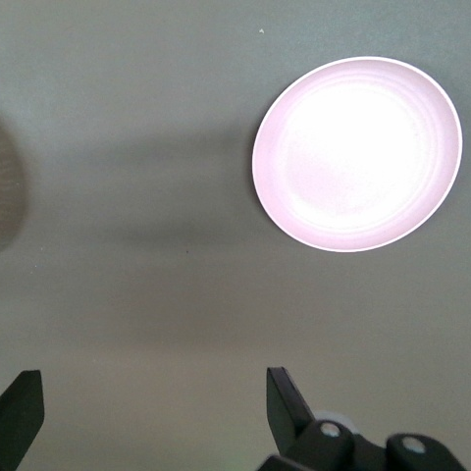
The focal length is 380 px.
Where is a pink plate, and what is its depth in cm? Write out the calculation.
Pixel: (356, 153)
Edge pixels: (252, 154), (460, 154)
Span in the image = 460 - 252 = 208 px
Actual span ~ 19.9 cm
Depth = focal length * actual span / span in the image = 380 * 19.9 / 208 = 36.4 cm
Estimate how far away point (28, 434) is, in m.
0.14
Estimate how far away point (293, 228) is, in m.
0.43
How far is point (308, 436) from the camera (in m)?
0.10
